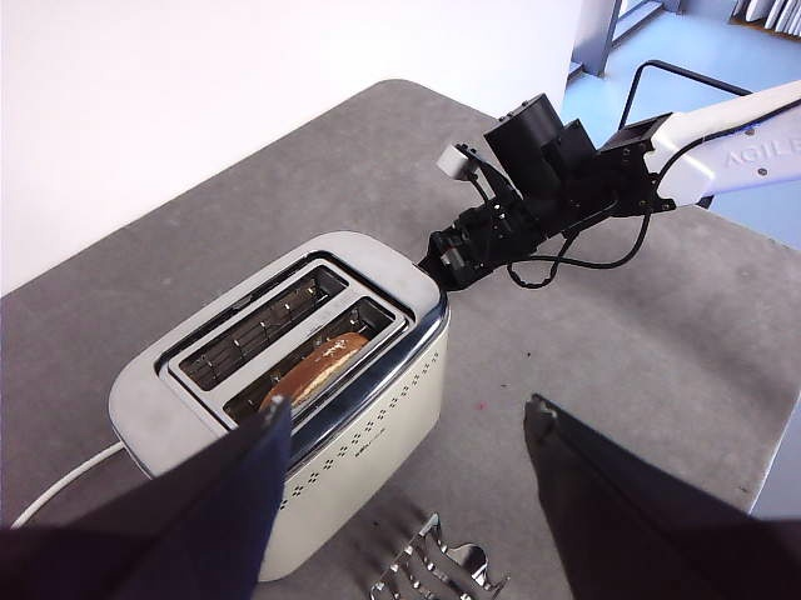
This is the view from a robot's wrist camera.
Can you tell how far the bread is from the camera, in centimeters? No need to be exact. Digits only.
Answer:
41
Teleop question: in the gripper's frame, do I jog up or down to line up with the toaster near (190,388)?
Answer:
down
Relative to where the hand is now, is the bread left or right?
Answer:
left
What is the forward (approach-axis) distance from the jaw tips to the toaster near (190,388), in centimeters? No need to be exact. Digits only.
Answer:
24
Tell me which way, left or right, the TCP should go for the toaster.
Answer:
left
